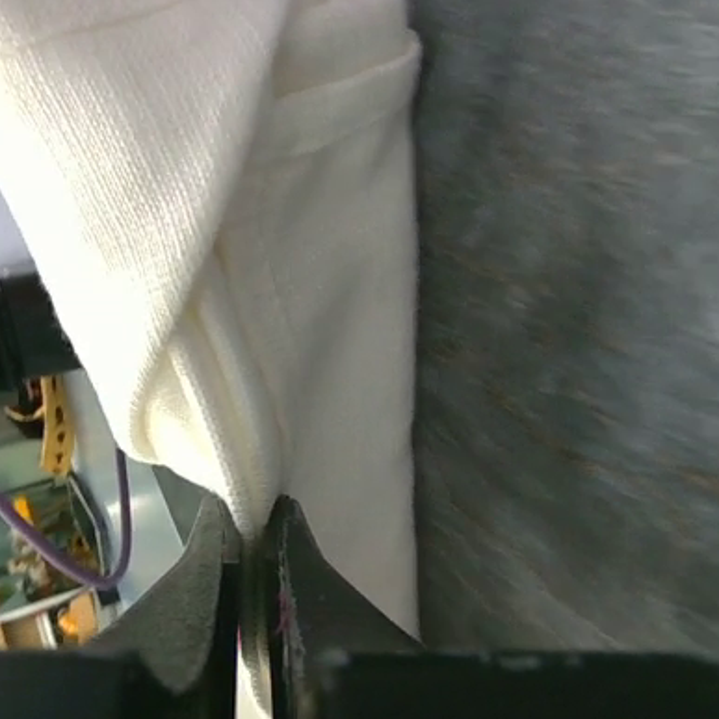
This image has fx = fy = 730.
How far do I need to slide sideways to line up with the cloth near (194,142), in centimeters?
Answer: 0.9 cm to the left
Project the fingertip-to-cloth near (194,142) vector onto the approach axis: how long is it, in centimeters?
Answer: 1.6 cm
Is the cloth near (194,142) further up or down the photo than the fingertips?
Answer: up
